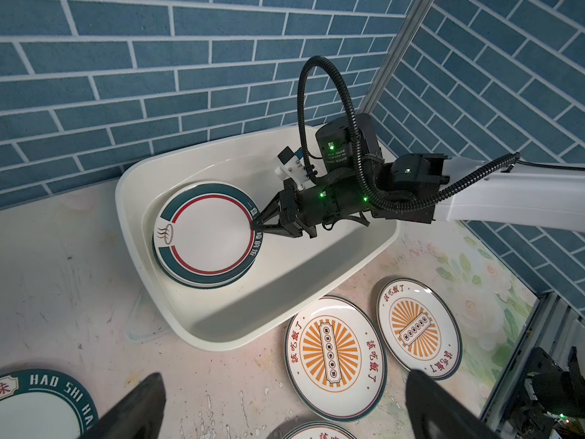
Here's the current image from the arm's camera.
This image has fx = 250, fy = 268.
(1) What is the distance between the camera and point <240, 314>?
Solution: I'd say 15.5in.
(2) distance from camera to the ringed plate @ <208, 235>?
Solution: I'd estimate 16.9in.
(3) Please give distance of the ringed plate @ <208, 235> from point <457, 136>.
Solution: About 28.5in apart.
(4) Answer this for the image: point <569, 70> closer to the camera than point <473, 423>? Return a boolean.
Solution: false
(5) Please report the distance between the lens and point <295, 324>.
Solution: 16.2in from the camera.
